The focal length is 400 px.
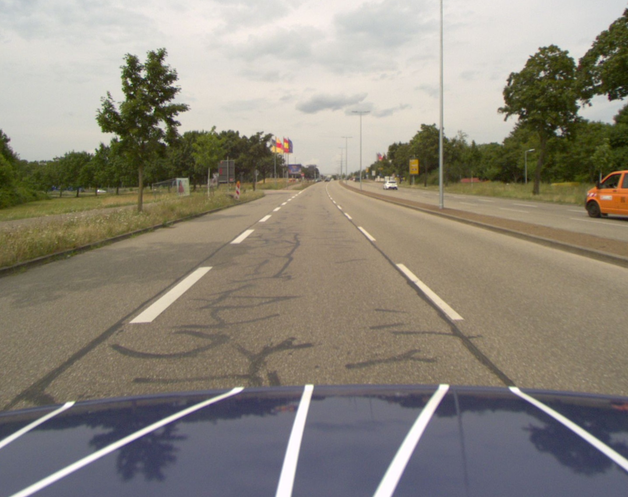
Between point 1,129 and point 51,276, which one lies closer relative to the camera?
point 51,276

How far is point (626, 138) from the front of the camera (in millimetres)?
48779

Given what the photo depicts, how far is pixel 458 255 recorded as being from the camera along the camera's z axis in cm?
871

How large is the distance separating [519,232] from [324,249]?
536 centimetres

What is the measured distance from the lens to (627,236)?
37.0 feet

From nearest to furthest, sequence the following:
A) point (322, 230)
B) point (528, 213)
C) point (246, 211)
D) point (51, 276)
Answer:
point (51, 276) < point (322, 230) < point (528, 213) < point (246, 211)

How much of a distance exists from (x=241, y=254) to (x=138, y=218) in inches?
321

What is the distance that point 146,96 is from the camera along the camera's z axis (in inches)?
599

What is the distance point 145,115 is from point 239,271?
9831 millimetres

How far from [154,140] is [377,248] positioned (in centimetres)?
1044

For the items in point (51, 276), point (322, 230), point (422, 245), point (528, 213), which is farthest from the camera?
point (528, 213)

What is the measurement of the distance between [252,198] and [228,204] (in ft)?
32.9

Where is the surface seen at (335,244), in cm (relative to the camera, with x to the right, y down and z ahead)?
(55, -14, 1034)

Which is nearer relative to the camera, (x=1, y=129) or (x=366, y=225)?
(x=366, y=225)

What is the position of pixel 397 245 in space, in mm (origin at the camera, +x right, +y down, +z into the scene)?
(2111, -122, 10194)

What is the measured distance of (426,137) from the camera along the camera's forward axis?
57.0 m

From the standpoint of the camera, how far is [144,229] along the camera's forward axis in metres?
13.9

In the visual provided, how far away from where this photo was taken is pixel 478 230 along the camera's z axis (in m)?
12.0

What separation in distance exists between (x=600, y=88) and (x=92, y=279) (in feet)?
86.4

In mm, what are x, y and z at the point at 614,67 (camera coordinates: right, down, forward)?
(15491, -9274, 19461)

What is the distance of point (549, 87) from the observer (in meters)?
28.1

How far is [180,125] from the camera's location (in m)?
16.4

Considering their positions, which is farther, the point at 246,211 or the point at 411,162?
the point at 411,162
